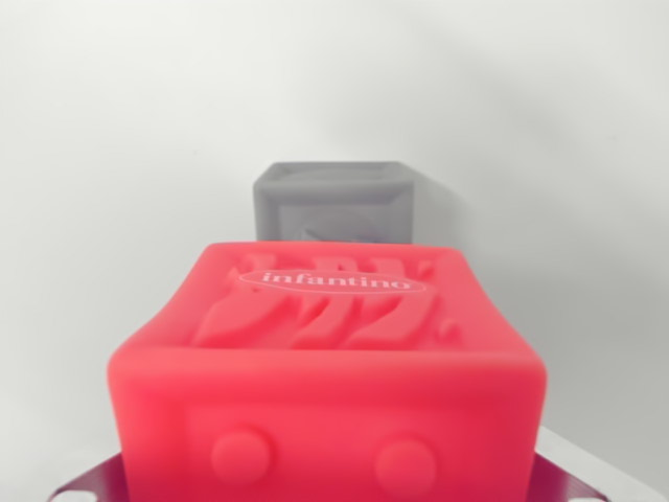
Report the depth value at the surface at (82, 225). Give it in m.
0.233 m

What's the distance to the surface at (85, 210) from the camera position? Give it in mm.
231 mm

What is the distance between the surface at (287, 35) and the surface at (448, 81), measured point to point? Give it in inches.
2.7 in

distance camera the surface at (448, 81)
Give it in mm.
217 mm

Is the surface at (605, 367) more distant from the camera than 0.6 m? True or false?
false

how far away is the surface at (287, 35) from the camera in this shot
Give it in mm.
211 mm

